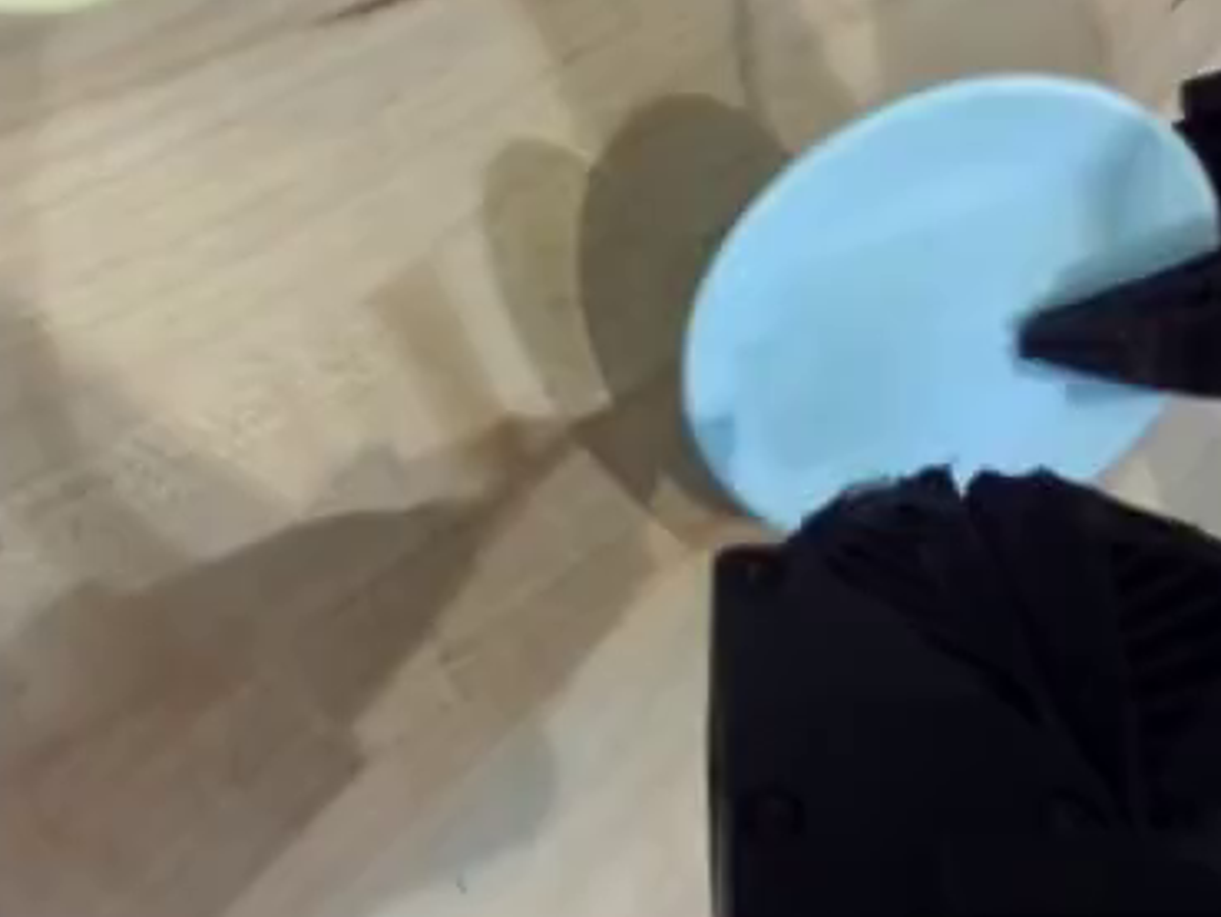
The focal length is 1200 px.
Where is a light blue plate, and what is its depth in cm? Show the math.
Location: (1007, 193)
Opposite edges: (690, 335), (1209, 250)
Apparent span = sqrt((1209 - 690)**2 + (335 - 250)**2) = 526 px
Physical span ~ 10.3 cm
Depth = focal length * physical span / apparent span = 1200 * 10.3 / 526 = 23.5 cm
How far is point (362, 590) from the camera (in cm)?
21.8
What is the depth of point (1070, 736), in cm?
13.7
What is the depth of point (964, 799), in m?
0.127
